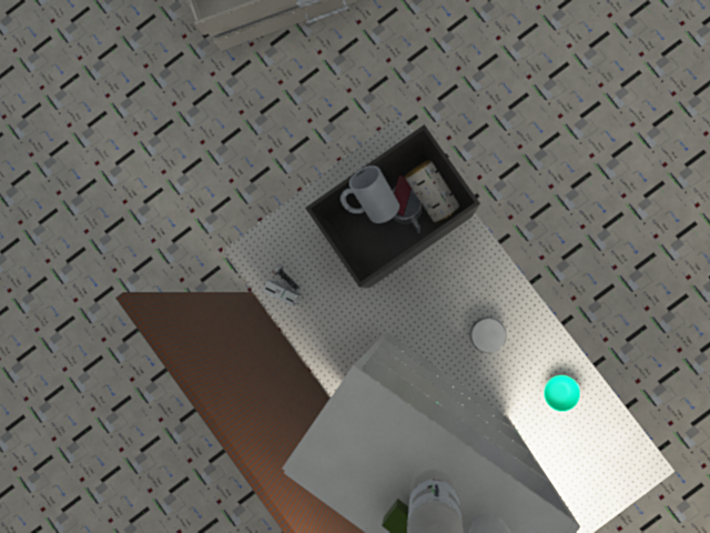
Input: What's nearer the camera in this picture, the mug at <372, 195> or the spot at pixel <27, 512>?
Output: The nearer one is the mug at <372, 195>.
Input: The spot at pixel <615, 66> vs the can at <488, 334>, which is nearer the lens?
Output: I'd say the can at <488, 334>.
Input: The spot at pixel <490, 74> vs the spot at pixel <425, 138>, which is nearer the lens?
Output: I'd say the spot at pixel <425, 138>.
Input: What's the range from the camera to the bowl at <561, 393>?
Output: Its depth is about 1.39 m.
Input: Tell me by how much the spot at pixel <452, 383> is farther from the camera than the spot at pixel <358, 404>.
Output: I'd say 0.63 m.
